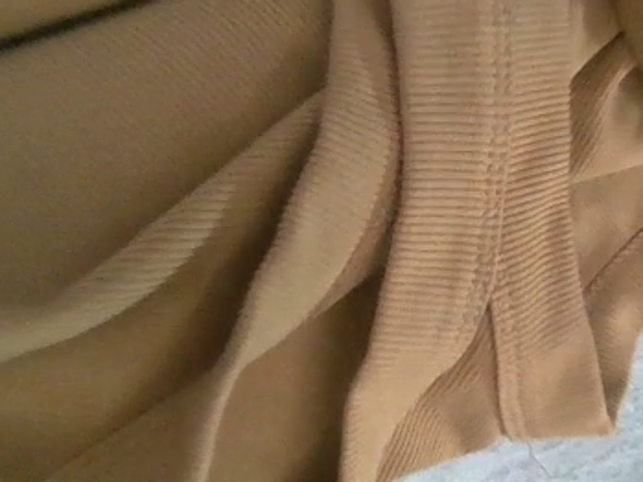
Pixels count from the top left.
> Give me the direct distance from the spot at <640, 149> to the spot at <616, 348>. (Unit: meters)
Roughly 0.055 m in a straight line.
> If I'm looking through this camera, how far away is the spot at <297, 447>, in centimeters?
The camera is 15.9 cm from the spot at <297, 447>.
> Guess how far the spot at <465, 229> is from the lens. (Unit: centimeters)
14.3 cm, roughly.
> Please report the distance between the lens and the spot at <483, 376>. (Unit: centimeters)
Close to 15.8 cm.
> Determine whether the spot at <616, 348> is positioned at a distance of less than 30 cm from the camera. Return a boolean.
True
